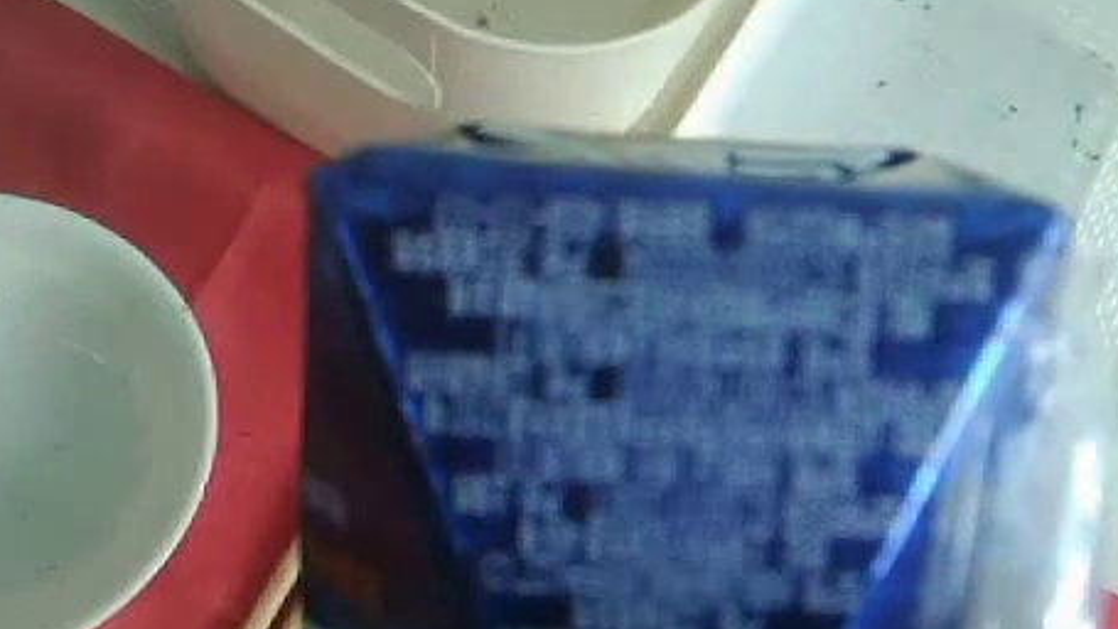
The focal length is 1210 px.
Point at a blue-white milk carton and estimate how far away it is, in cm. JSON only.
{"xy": [674, 445], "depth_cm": 6.5}
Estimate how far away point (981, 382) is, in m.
0.065
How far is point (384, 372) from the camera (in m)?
0.067
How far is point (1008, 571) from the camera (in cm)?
6.8
